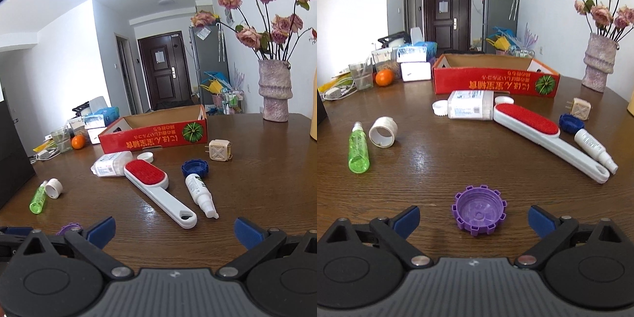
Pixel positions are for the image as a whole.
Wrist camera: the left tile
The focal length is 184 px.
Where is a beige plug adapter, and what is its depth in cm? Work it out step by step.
Pixel: (220, 150)
Edges: (208, 150), (230, 150)
Size in pixels = 230 - 208 = 22 px
Actual size ≈ 5.0 cm
Depth = focal length * actual size / size in pixels = 184 * 5.0 / 22 = 41.8 cm
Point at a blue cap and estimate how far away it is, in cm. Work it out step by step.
Pixel: (195, 167)
Edges: (181, 168), (208, 168)
Size in pixels = 208 - 181 = 27 px
Actual size ≈ 5.5 cm
Depth = focal length * actual size / size in pixels = 184 * 5.5 / 27 = 37.5 cm
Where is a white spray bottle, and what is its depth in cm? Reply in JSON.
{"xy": [200, 194], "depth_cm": 28.2}
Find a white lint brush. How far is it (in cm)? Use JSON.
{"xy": [158, 192], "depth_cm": 31.2}
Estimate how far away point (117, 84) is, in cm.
296.4
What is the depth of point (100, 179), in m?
0.43
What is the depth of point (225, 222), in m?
0.26
